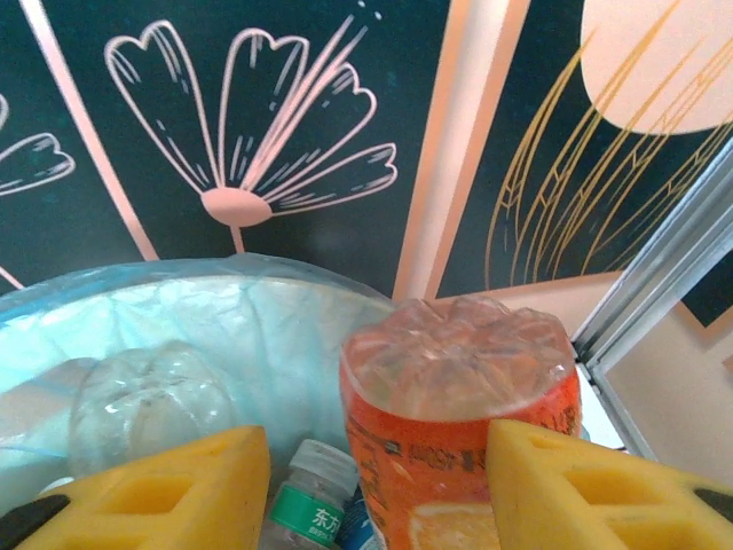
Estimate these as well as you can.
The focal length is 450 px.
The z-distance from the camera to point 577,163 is 322 millimeters.
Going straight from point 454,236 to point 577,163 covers 102 millimeters.
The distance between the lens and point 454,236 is 352 millimeters.
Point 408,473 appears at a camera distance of 103 millimeters.
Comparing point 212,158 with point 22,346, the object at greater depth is point 212,158.
